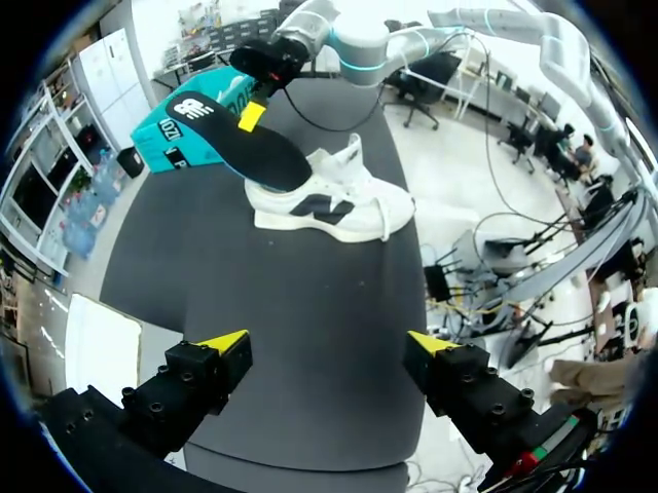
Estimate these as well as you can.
Input: Is point [333, 121] at a shallower depth than point [448, 278]? Reply YES or NO.
Output: YES
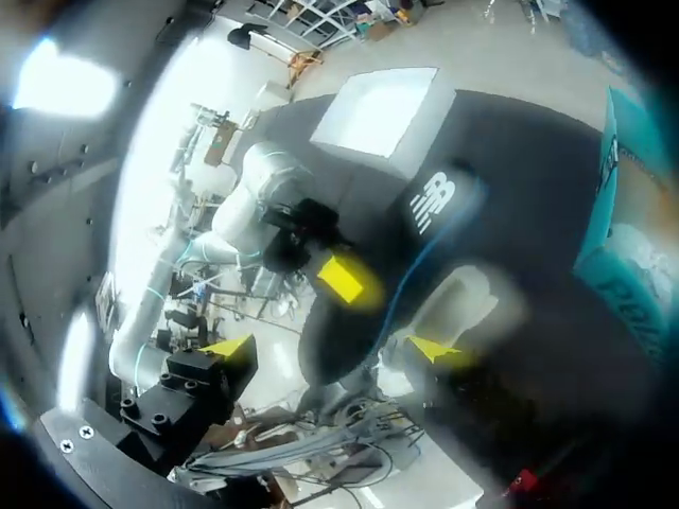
Input: Is point [484, 339] at a shallower depth than point [140, 251]? Reply YES or NO.
Output: YES
